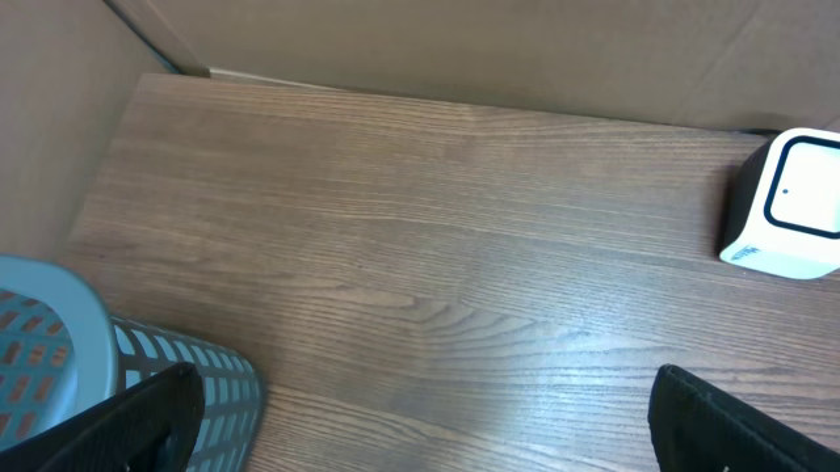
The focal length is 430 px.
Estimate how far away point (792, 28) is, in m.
0.36
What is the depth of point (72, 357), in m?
0.41
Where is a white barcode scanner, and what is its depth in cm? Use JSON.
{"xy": [782, 224], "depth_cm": 38.8}
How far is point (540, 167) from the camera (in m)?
0.51
